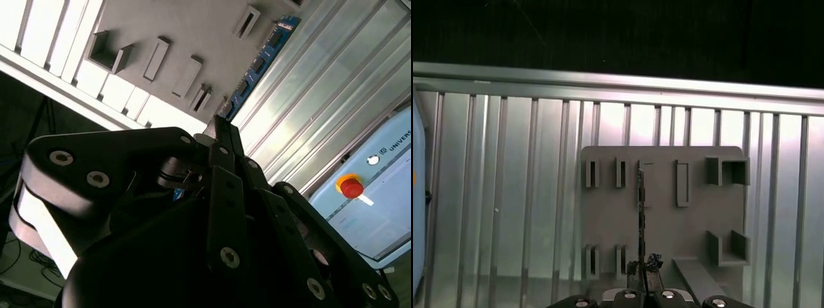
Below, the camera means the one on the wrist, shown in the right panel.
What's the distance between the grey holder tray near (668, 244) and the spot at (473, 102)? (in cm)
31.0 cm
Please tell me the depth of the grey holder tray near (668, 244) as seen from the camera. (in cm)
36.6 cm
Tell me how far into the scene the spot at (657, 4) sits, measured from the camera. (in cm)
120.0 cm
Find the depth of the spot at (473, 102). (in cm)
37.1 cm
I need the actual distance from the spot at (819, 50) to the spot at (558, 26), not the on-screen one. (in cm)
112.7 cm
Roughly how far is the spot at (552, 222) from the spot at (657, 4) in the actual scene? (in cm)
112.7 cm
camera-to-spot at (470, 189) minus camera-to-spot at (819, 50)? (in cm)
-85.5 cm
